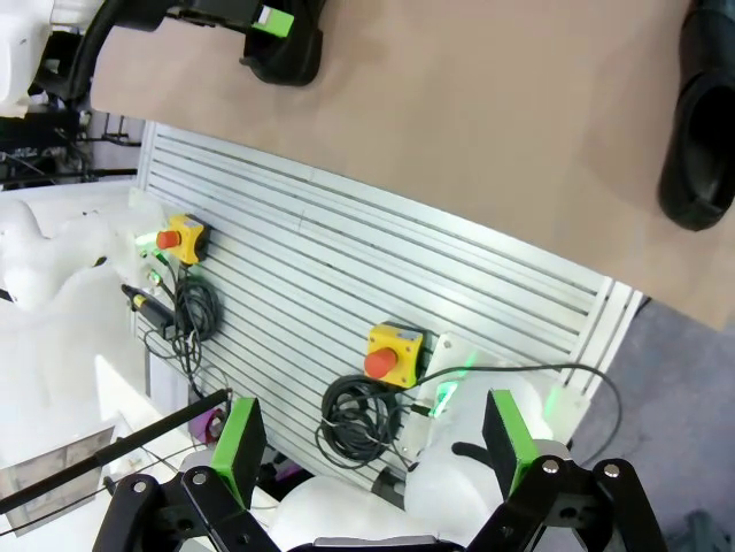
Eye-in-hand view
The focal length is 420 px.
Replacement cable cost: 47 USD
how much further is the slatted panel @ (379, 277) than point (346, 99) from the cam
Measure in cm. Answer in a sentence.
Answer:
The slatted panel @ (379, 277) sits 18.1 cm further back.
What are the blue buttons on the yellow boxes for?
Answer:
The buttons are red, not blue; they look like emergency stops.
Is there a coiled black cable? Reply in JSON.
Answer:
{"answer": "yes"}
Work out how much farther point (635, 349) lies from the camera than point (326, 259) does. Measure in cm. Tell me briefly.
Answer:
Close to 43.2 cm.
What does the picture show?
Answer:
A gripper with green-padded fingers is above a slotted metal surface holding two yellow boxes with red buttons and coiled black cables, beside a tan tabletop with black shoes.
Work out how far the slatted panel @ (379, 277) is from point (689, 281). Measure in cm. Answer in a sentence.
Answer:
They're about 43.8 cm apart.
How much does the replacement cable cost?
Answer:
47 USD
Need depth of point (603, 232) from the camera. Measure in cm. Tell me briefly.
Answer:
36.4 cm.
